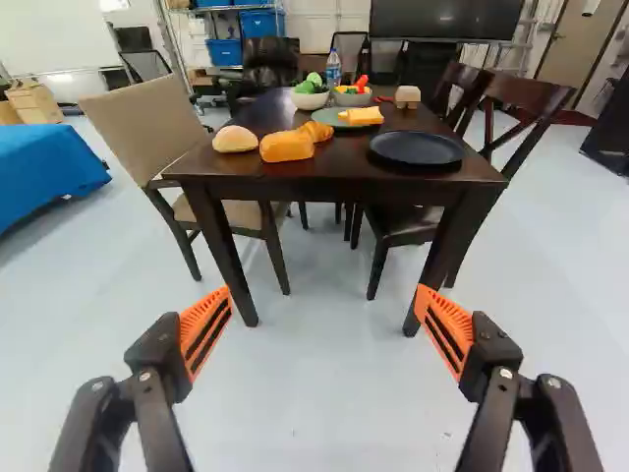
### Depth of the point at [531, 183] from the viewer (centimeters)? Return JSON.
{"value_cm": 201}

### Depth of the point at [379, 155] from the viewer (centimeters)? Return JSON.
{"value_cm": 60}

### Depth of the point at [590, 295] from the viewer (centimeters)? Return JSON.
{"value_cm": 112}

### Depth of the point at [470, 278] from the viewer (centimeters)? Return JSON.
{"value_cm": 120}

### Depth of the point at [140, 254] from the viewer (centimeters)? Return JSON.
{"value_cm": 130}

### Depth of the point at [288, 12] from the viewer (centimeters)? Return JSON.
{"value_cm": 323}

### What depth would a depth sensor at the camera report for the point at [358, 228] (centimeters)? Return JSON.
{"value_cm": 129}

